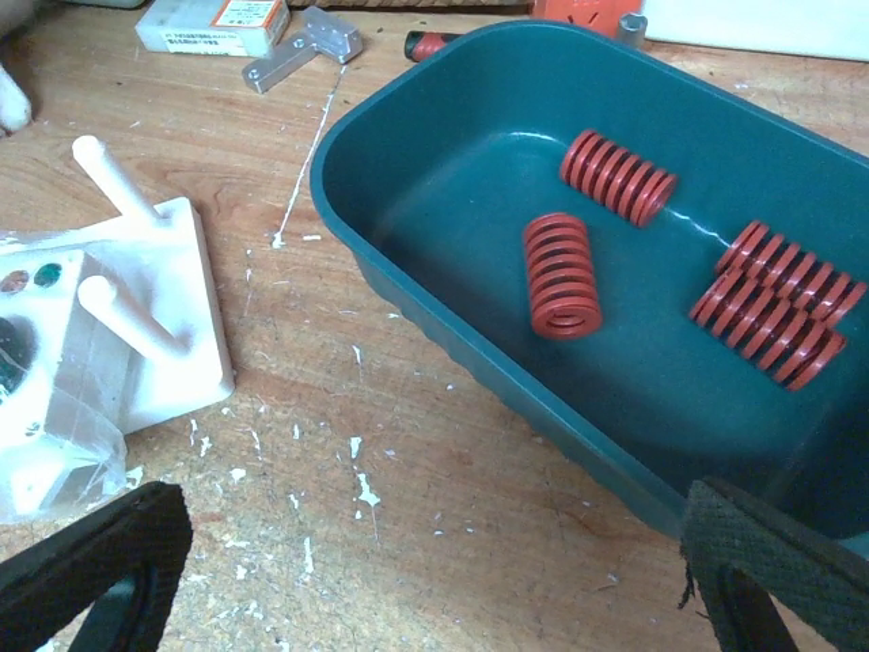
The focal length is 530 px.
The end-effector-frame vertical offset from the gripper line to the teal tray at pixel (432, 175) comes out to 0.6in up.
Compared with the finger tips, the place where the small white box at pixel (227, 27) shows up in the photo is higher.
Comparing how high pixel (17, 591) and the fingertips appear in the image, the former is lower.
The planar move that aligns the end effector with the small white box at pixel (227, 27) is 5.8in left and 3.6in up.
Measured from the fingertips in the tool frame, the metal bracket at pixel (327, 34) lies 3.0in left, 3.4in up and 12.9in forward.
